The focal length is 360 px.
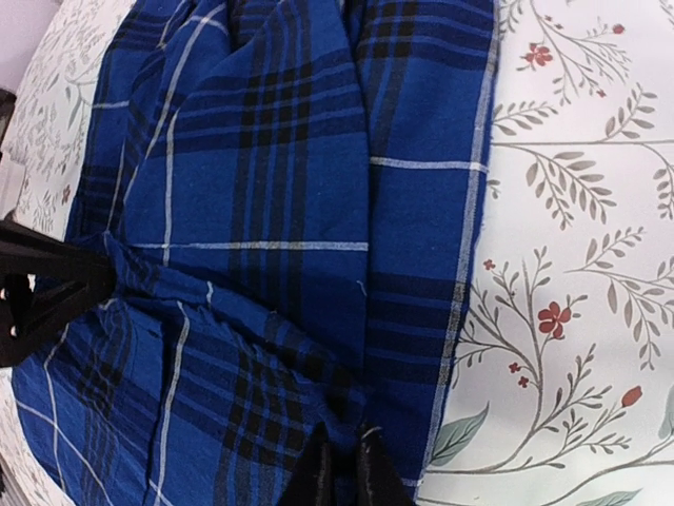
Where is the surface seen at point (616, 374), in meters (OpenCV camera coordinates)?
(0.104, 0.046, 0.101)

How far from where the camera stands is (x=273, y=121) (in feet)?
0.49

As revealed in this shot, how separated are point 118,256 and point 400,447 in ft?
0.54

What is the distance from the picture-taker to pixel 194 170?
0.499 feet

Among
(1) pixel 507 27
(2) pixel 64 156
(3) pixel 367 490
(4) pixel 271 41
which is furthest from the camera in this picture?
(2) pixel 64 156

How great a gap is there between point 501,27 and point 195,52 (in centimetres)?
15.4

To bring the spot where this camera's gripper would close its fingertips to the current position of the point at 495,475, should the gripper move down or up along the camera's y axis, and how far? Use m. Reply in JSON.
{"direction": "down", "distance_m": 0.035}

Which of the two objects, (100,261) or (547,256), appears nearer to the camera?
(547,256)

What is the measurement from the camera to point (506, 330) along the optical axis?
0.394 ft

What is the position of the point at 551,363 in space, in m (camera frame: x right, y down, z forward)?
(0.078, 0.041, 0.112)

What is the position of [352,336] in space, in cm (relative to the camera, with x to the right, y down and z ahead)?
(0.5, 3.1, 12.7)

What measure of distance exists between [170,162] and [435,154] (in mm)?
119

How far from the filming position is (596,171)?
11.4 cm

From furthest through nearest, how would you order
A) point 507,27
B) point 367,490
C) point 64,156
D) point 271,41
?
point 64,156
point 271,41
point 507,27
point 367,490

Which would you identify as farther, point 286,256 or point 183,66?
point 183,66

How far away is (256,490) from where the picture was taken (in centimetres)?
11.0

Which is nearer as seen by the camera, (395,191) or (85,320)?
(395,191)

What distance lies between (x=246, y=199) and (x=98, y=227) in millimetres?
132

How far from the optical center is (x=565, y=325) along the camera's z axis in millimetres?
112

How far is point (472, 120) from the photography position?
125 mm

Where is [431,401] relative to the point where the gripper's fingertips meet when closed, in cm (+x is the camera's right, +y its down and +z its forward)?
(3.2, 0.1, 2.5)

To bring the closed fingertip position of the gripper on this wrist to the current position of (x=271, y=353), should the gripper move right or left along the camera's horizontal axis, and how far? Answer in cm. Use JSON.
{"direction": "left", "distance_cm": 2.7}

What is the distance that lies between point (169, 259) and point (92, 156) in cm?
12.5

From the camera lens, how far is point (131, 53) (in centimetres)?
19.4

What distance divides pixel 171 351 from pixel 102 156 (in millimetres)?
148

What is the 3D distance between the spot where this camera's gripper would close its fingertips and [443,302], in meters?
0.06

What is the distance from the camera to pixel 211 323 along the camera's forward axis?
0.14 meters
